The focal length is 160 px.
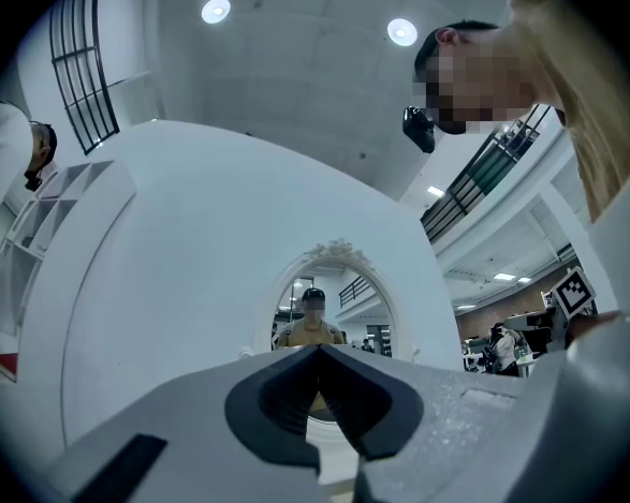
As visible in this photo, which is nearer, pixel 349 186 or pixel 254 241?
pixel 254 241

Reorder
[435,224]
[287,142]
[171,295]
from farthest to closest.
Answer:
[287,142], [435,224], [171,295]

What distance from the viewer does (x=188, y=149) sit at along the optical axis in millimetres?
919

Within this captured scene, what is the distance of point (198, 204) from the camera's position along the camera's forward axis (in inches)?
26.09

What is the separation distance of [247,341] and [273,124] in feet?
17.096

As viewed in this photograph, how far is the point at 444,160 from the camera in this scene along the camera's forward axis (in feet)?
11.410

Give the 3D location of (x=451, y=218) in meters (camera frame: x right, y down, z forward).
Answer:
(2.912, -0.756, 2.814)

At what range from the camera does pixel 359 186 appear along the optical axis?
1.111m

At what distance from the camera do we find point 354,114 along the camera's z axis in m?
3.529

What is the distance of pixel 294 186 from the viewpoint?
0.898m

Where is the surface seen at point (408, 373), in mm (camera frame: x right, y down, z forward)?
(43, 57, 57)

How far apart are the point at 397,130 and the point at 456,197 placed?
244.0 cm

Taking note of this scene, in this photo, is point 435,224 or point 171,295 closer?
point 171,295

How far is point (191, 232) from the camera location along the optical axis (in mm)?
576

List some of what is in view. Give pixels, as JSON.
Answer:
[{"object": "mirror", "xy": [325, 308]}]

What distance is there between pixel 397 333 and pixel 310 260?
1.485 ft

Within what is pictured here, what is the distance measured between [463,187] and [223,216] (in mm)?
4219

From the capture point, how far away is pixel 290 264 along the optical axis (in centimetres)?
59.3
